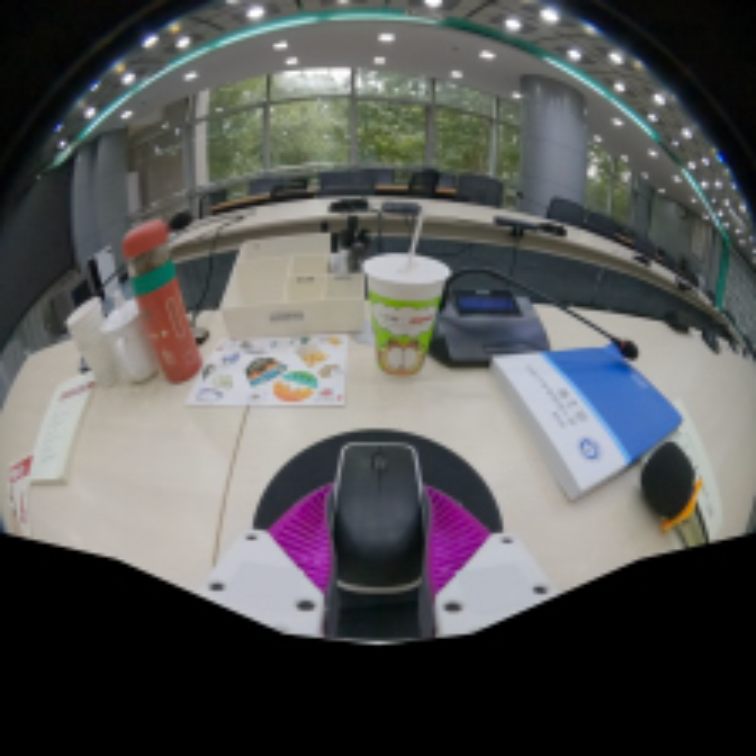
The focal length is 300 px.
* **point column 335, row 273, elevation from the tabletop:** 0.076 metres.
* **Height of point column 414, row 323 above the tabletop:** 0.087 metres.
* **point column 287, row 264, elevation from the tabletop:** 0.086 metres.
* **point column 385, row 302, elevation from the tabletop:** 0.108 metres.
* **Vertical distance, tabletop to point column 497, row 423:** 0.000 metres.
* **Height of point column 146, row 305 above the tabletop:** 0.125 metres.
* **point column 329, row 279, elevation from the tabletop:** 0.069 metres.
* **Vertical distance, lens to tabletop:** 0.239 metres.
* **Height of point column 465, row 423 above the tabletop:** 0.000 metres.
